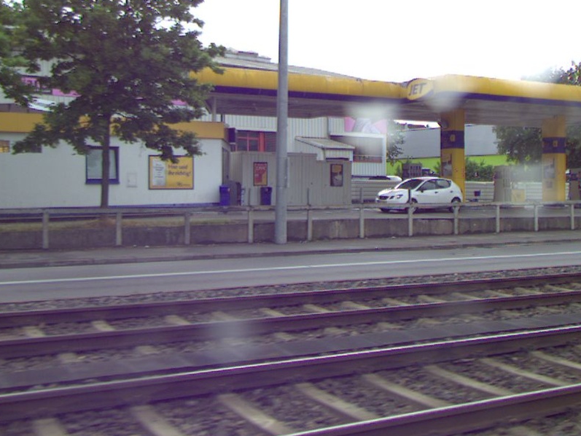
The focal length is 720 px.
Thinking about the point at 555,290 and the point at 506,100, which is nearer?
the point at 555,290

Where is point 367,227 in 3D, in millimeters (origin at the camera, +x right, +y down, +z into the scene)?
(2459, 256, 23393)

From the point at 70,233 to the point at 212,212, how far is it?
4577 millimetres

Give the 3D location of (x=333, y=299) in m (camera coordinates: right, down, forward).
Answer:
(0.57, 1.05, 9.83)

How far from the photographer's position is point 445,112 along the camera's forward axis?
110 feet

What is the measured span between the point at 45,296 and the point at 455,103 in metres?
27.3

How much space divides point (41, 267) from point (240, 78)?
14249 mm

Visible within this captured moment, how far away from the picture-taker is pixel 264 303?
9110 millimetres

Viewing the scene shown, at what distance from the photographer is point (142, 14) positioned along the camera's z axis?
18264 millimetres

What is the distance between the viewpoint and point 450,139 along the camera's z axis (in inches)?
1311

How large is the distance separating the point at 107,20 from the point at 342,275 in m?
8.81

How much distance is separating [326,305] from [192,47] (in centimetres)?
1051

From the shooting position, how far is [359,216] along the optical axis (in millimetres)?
23084

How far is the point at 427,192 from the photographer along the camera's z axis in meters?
29.7

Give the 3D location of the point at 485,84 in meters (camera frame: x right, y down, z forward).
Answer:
(7.70, -5.10, 28.96)

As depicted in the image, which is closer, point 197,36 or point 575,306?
point 575,306

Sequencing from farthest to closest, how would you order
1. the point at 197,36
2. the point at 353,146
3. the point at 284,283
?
the point at 353,146
the point at 197,36
the point at 284,283

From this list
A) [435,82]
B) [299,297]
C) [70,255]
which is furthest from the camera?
[435,82]

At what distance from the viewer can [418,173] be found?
29.8 metres

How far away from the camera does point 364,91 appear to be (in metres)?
29.2

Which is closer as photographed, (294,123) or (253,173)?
(253,173)

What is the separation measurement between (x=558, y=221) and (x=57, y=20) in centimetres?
1966

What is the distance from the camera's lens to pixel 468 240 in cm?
2161
